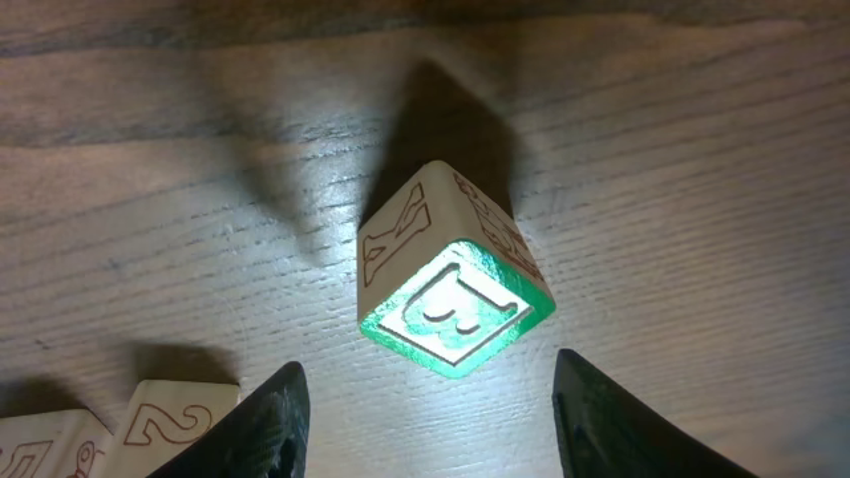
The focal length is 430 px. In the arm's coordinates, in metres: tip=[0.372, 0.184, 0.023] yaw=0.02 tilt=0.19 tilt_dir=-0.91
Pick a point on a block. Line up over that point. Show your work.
Block: pixel (453, 290)
Where the gripper would land: (407, 296)
Gap right in the image ≈ 0.007 m
Gap up in the image ≈ 0.027 m
Image right, in the arm's axes = (cos(yaw), sin(yaw)) = (cos(0.02), sin(0.02)) = (1.000, 0.020)
Image up, in the arm's axes = (-sin(yaw), cos(yaw)) = (-0.020, 1.000)
Move = gap right · image right + gap up · image up = 0.007 · (1.000, 0.020) + 0.027 · (-0.020, 1.000) = (0.006, 0.027) m
New position = tip + move = (0.372, 0.184) + (0.006, 0.027) = (0.378, 0.211) m
Length of the move = √(0.006² + 0.027²) = 0.028 m
Lined up already (within 0.02 m)? 0.028 ≥ 0.02, so no
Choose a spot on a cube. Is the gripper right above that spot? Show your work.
Cube: pixel (175, 409)
Where the gripper would land: (407, 296)
Gap right in the image ≈ -0.070 m
Gap up in the image ≈ -0.030 m
Image right, in the arm's axes = (cos(yaw), sin(yaw)) = (cos(0.02), sin(0.02)) = (1.000, 0.020)
Image up, in the arm's axes = (-sin(yaw), cos(yaw)) = (-0.020, 1.000)
Move = gap right · image right + gap up · image up = -0.070 · (1.000, 0.020) + (-0.030) · (-0.020, 1.000) = (-0.069, -0.031) m
New position = tip + move = (0.372, 0.184) + (-0.069, -0.031) = (0.303, 0.153) m
Length of the move = √((-0.069)² + (-0.031)²) = 0.076 m
Lined up (within 0.02 m)? 0.076 ≥ 0.02, so no
